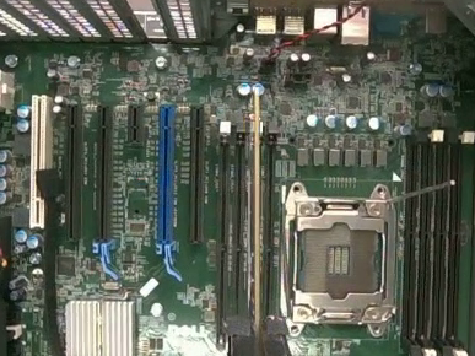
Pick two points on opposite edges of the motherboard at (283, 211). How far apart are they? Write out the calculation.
Physical size ≈ 30.8 cm
Endpoints: (14, 228), (471, 200)
Apparent size = √((471 - 14)² + (228 - 200)²) = 458 px
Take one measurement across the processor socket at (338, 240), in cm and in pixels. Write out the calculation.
Physical size ≈ 8.3 cm
Endpoints: (337, 322), (339, 197)
Apparent size = √((339 - 337)² + (322 - 197)²) = 125 px
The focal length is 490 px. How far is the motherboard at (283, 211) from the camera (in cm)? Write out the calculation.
Distance from the camera = focal length · physical size / apparent size = 490 · 30.8 / 458 = 33.0 cm
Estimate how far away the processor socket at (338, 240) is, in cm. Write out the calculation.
Distance from the camera = focal length · physical size / apparent size = 490 · 8.3 / 125 = 32.5 cm
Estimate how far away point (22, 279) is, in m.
0.321
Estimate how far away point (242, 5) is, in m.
0.295
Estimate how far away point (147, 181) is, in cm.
32.3
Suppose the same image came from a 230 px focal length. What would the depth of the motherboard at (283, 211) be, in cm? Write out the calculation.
Distance from the camera = focal length · physical size / apparent size = 230 · 30.8 / 458 = 15.5 cm
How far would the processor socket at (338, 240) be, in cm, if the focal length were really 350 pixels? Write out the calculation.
Distance from the camera = focal length · physical size / apparent size = 350 · 8.3 / 125 = 23.2 cm
